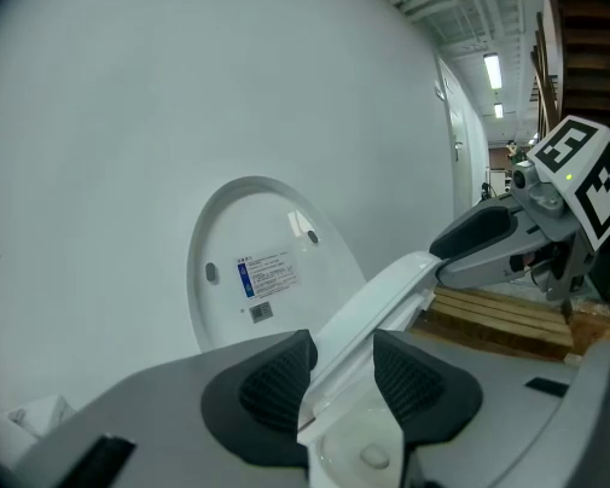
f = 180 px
(1) Need depth of the toilet seat at pixel (373, 305) from the camera. Give it in metres.
Solution: 0.102 m
(2) Find how much deeper point (436, 163) is than point (180, 333) in this image. Give it in metres.
Solution: 0.740 m
(3) How far off is point (489, 324) from whoever took this picture in metres?
Solution: 0.604 m
(4) If you measured straight from the toilet seat at pixel (373, 305) to point (261, 158) with a ruler, what would you get in metres?
Solution: 0.507 m
